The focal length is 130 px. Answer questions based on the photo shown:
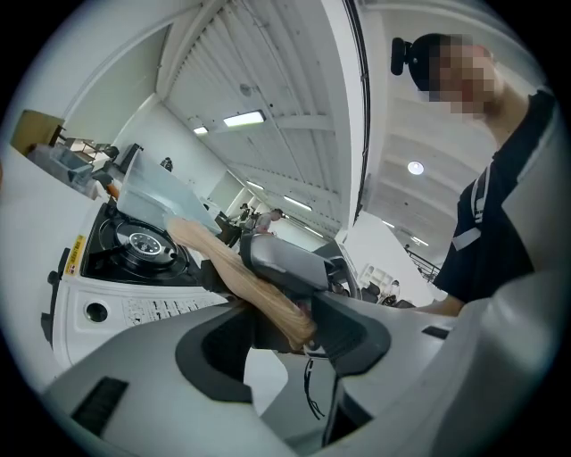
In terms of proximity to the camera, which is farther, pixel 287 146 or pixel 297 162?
pixel 297 162

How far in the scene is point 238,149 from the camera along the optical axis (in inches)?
156.83

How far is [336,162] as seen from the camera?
7.199 feet

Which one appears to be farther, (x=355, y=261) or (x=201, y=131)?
(x=355, y=261)

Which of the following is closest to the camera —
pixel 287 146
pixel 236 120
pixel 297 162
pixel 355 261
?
pixel 236 120

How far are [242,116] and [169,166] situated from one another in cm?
326.9

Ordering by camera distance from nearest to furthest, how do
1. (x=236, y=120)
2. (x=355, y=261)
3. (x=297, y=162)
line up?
(x=236, y=120) < (x=297, y=162) < (x=355, y=261)

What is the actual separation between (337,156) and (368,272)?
4.104 m

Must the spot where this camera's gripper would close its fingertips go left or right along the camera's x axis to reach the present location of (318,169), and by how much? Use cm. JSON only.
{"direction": "right", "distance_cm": 67.3}

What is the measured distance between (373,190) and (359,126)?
552.2 centimetres

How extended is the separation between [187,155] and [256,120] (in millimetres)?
4568

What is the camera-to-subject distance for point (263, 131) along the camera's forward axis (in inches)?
97.25

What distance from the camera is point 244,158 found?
14.613 feet

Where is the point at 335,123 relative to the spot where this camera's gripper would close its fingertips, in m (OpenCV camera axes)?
(0.556, -1.245, 1.139)

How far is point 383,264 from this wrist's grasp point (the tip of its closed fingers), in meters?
5.636

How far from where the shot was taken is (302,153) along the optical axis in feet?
8.217

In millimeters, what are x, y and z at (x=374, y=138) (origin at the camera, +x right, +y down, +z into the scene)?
(2767, -2821, 3318)

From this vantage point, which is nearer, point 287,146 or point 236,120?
point 236,120

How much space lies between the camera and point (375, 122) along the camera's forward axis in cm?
280.6

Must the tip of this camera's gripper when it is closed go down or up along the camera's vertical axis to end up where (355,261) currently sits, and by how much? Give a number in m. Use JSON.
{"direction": "down", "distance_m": 1.147}

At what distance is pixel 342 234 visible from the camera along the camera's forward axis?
434.3cm

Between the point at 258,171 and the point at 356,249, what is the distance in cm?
474.1

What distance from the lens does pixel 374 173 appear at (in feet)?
15.518

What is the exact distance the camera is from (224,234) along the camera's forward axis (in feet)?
13.209

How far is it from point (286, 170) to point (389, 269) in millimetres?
4955

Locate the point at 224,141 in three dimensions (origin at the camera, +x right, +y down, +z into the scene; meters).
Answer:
(-2.136, -3.005, 3.931)

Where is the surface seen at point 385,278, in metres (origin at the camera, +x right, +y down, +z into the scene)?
(3.575, 1.791, 4.019)
